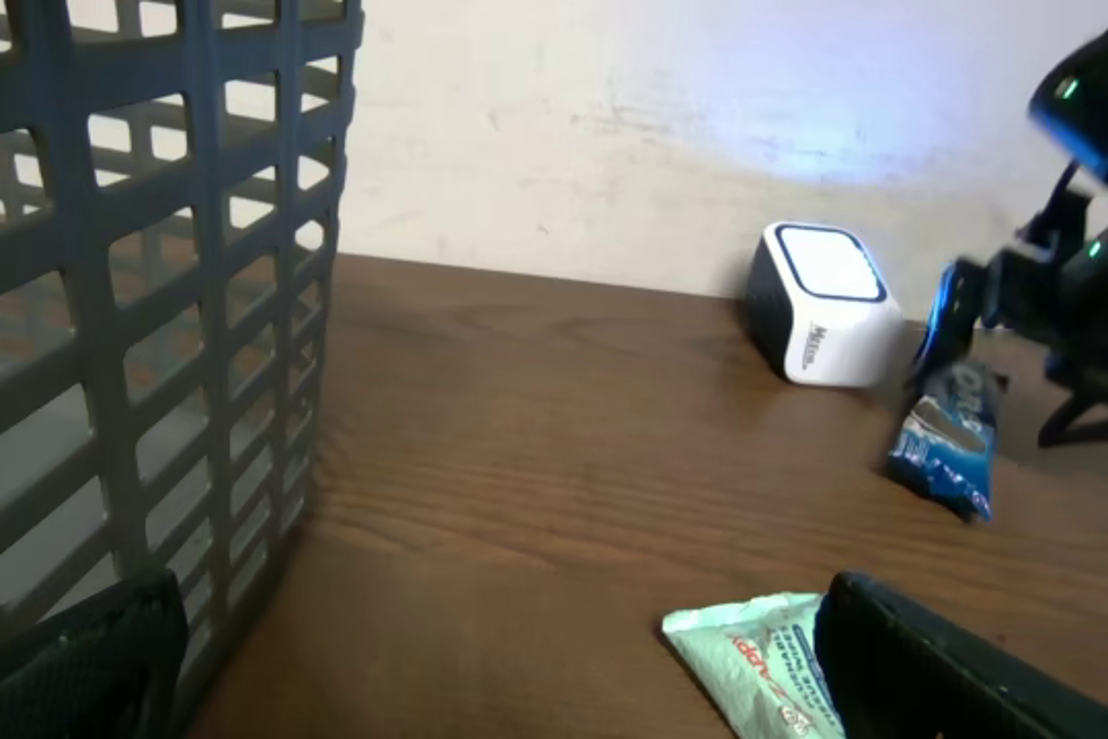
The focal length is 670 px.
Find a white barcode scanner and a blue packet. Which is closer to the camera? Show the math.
White barcode scanner: at (823, 306), depth ≈ 46.8 cm
Blue packet: at (940, 454), depth ≈ 39.1 cm
Compare the depths: 39.1 < 46.8
Closer to the camera: blue packet
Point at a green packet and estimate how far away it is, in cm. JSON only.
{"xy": [745, 643], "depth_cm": 27.0}
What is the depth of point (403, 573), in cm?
30.9
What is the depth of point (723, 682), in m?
0.268
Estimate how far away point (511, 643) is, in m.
0.285
